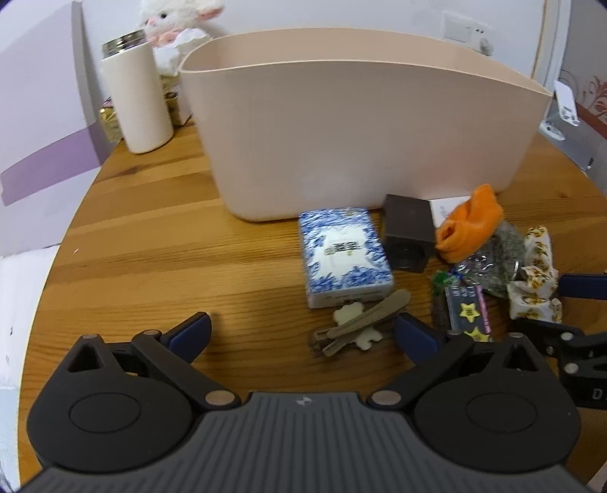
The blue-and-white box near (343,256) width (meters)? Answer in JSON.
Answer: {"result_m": 0.048}
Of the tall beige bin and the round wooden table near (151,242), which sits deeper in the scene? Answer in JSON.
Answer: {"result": "round wooden table"}
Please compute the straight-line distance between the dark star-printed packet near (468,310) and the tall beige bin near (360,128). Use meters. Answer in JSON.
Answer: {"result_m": 0.117}
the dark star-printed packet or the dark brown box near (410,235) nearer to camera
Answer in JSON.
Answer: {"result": "dark star-printed packet"}
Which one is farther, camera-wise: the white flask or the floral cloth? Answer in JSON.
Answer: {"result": "white flask"}
